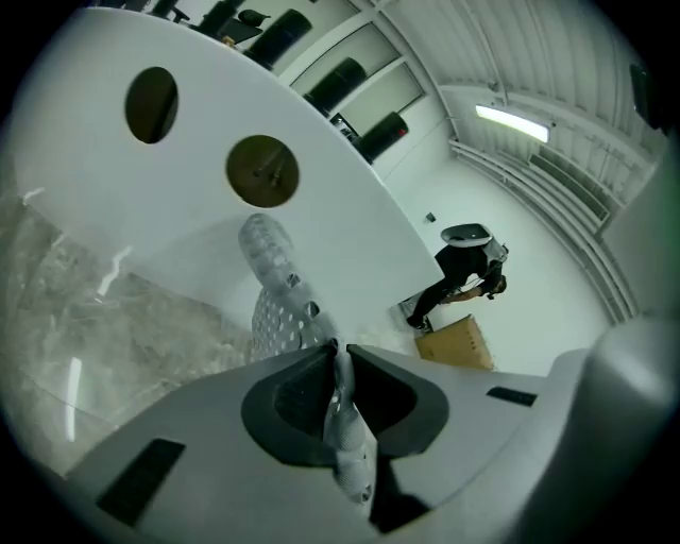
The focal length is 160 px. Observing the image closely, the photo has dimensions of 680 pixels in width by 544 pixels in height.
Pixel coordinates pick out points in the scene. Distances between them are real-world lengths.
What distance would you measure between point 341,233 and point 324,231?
34 millimetres

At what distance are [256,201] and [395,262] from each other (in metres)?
0.34

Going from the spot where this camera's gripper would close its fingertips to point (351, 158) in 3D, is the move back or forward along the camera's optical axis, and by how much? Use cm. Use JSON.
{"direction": "forward", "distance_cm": 9.3}

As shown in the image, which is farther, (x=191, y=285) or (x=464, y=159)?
(x=464, y=159)

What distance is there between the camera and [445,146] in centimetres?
267.6

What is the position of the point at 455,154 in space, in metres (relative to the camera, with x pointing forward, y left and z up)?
(2.805, -2.731, 2.708)

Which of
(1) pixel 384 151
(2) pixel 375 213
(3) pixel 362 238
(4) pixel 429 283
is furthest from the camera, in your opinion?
(4) pixel 429 283

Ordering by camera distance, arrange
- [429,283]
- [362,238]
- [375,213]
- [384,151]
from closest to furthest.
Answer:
[384,151] < [375,213] < [362,238] < [429,283]

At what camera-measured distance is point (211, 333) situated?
15.29 inches

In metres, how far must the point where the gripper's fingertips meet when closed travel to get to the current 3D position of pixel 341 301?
0.41

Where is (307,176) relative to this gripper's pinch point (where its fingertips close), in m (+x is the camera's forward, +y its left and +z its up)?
(0.105, 0.054, 0.189)

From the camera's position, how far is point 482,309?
1.80 meters

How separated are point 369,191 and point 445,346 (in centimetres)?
176.0

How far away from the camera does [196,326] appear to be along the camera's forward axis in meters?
0.36

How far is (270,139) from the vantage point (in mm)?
165

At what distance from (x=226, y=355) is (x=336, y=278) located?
40.1 centimetres

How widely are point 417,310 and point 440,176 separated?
3.18 m

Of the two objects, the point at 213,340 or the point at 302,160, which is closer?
the point at 302,160

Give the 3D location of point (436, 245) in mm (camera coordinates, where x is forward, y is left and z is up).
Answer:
(2630, -1750, 424)

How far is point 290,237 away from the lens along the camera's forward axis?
0.29 metres

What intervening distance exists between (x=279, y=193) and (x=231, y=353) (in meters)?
0.47

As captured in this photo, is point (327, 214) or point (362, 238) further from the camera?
point (362, 238)

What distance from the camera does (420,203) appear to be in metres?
3.14

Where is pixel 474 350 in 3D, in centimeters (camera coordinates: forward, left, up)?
(115.4, -127.4, -76.3)

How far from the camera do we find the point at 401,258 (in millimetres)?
397

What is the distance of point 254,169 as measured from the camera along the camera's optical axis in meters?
0.19

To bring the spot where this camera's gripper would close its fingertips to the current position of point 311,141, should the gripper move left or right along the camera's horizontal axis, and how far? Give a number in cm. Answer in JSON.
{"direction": "left", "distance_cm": 4.4}
